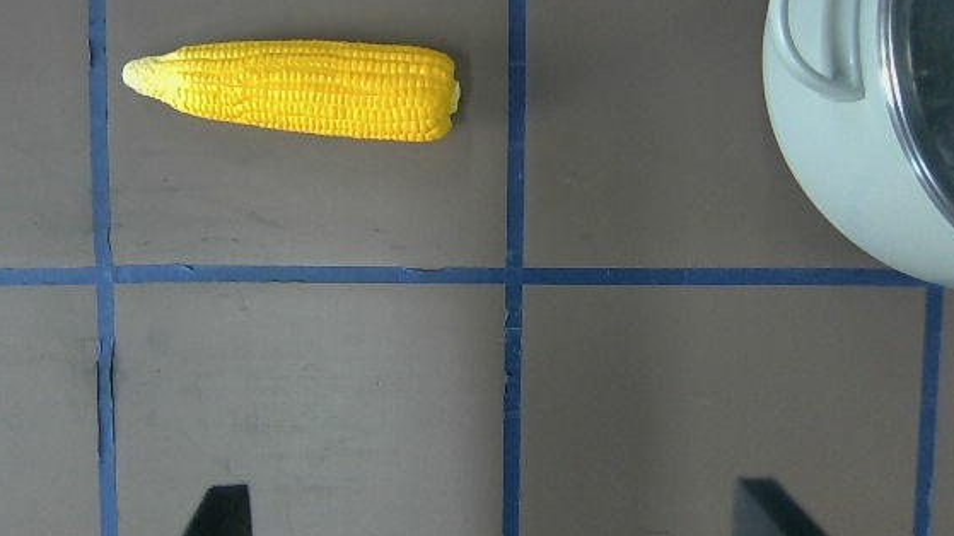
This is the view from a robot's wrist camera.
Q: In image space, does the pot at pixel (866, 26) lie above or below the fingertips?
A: above
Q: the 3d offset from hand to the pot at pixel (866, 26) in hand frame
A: right by 6.8 inches, up by 4.7 inches, forward by 7.2 inches
